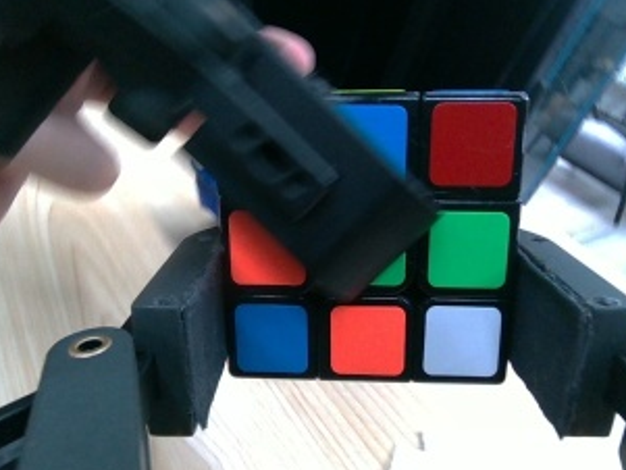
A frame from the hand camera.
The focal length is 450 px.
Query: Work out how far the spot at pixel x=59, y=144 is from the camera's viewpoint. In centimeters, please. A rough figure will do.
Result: 12 centimeters
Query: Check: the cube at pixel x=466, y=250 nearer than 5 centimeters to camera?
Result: no
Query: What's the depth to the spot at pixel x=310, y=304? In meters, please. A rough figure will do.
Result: 0.11 meters
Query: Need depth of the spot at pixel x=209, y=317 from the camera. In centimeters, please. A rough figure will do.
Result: 8 centimeters
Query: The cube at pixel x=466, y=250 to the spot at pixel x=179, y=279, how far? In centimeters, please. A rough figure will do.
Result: 5 centimeters
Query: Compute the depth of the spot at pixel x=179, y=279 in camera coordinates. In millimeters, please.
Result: 76 millimeters
